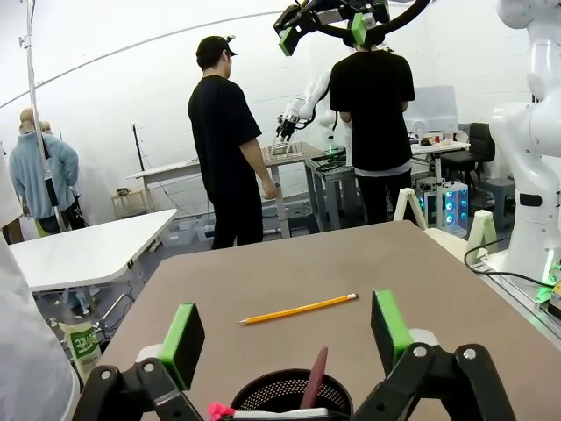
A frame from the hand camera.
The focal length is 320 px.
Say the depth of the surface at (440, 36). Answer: 3.41 metres
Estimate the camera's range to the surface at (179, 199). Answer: 4.34 metres
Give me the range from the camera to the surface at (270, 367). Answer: 0.35 metres
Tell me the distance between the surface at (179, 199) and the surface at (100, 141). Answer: 1.46 metres
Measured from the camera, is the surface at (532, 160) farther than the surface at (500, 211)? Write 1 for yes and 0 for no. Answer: 0
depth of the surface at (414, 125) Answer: 2.33 metres
